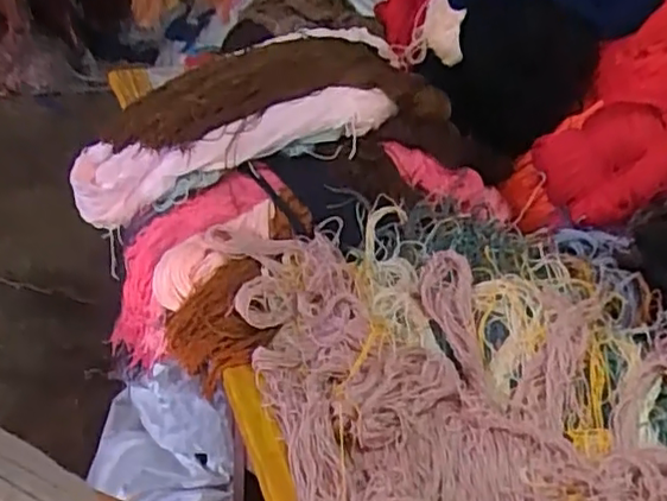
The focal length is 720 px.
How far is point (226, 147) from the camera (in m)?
0.769
